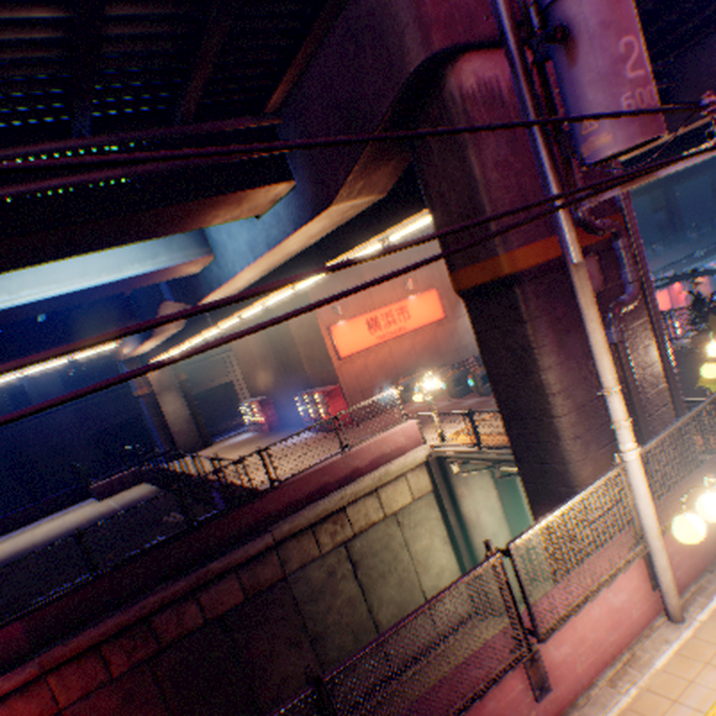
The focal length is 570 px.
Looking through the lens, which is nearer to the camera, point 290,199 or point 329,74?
point 329,74

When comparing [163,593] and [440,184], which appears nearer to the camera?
[440,184]

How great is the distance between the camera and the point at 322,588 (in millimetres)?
16137

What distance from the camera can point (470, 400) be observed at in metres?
23.1

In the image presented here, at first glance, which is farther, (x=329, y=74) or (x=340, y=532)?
(x=340, y=532)

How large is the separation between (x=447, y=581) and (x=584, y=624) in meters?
12.7

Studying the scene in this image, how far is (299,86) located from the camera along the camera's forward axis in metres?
10.5

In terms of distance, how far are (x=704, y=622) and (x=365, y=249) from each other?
9.87m

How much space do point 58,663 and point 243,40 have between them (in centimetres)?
1325

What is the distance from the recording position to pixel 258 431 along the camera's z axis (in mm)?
35346

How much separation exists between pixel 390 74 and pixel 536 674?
807 cm

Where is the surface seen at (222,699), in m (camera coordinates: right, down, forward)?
(-3.58, 9.02, 14.35)

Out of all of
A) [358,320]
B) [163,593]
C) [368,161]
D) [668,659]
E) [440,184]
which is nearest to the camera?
[668,659]

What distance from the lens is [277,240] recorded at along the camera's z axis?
12976mm

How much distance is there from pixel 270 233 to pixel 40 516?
2719 cm

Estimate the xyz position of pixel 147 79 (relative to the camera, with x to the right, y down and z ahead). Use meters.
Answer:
(-3.26, -4.26, 9.27)

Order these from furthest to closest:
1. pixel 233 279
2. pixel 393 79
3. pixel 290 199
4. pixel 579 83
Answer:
pixel 233 279 > pixel 290 199 > pixel 393 79 > pixel 579 83

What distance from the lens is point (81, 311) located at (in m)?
24.6

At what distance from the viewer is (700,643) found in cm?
648

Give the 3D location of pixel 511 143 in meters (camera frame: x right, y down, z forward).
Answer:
(2.28, -3.13, 8.77)

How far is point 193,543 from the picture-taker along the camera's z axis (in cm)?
1465

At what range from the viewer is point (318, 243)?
1442 cm

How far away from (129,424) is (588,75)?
1893 inches
